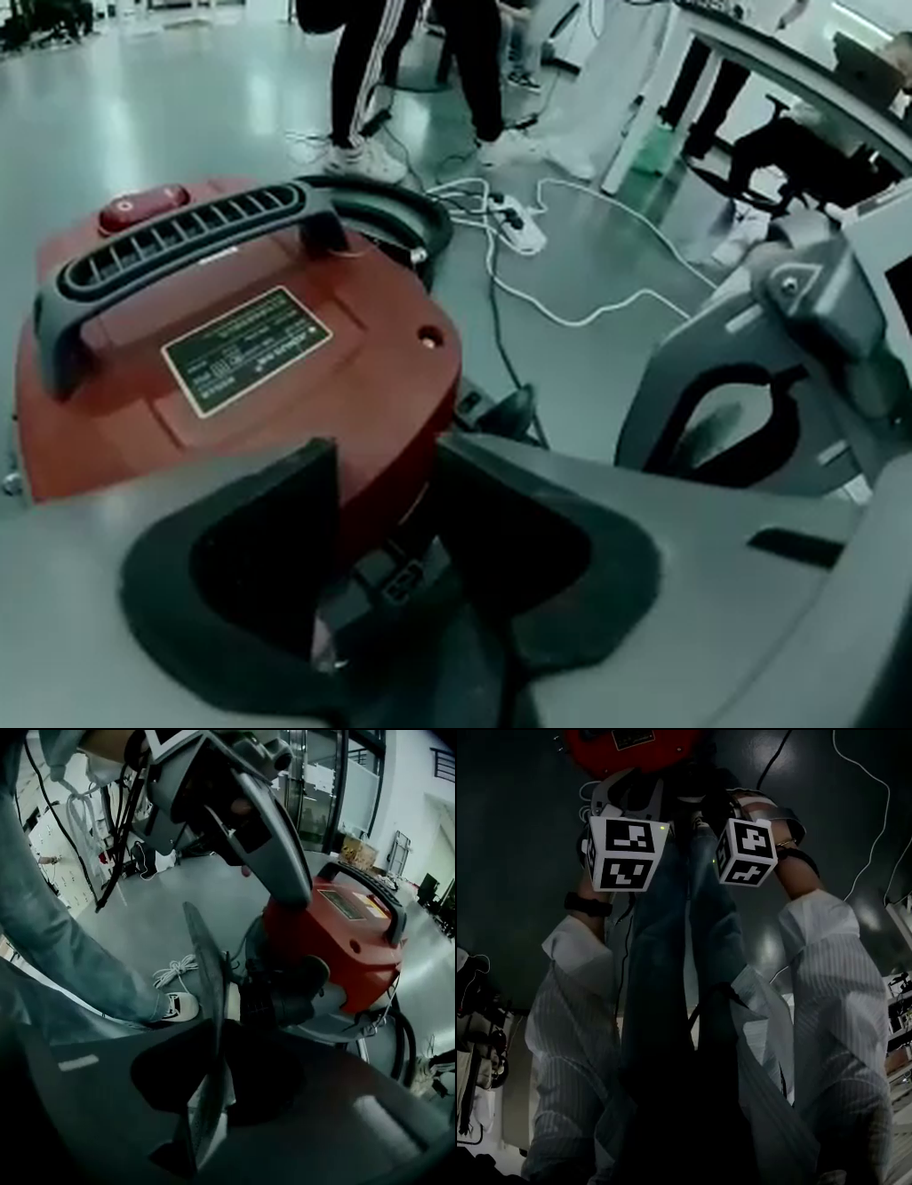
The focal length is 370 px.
Measured from the camera, the farther of the point at [580, 278] and the point at [316, 98] is the point at [316, 98].
Measured from the camera, the farther of the point at [544, 184] and the point at [318, 79] is the point at [318, 79].
Measured from the camera, the farther of the point at [419, 213] and the point at [519, 355] is the point at [419, 213].
The distance from the camera to the point at [470, 355] is 0.732 m.
The real-world distance between the point at [580, 278] and the point at [470, 355] is approximately 0.438 m.
